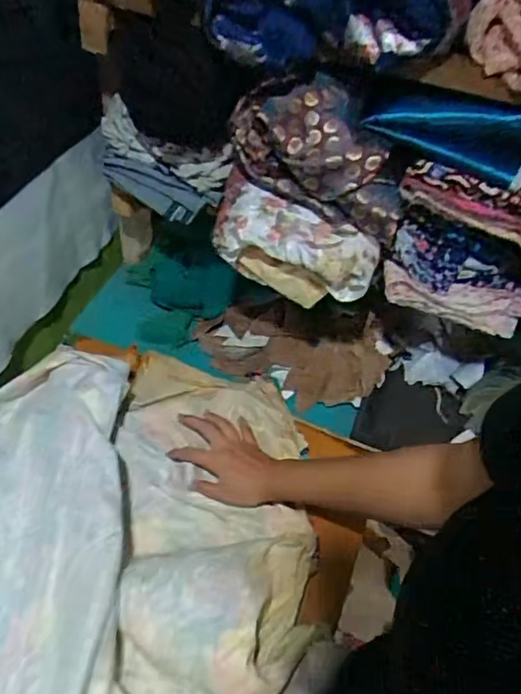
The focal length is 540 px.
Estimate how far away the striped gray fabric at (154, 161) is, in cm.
77.2
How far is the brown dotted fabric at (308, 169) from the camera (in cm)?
62.8
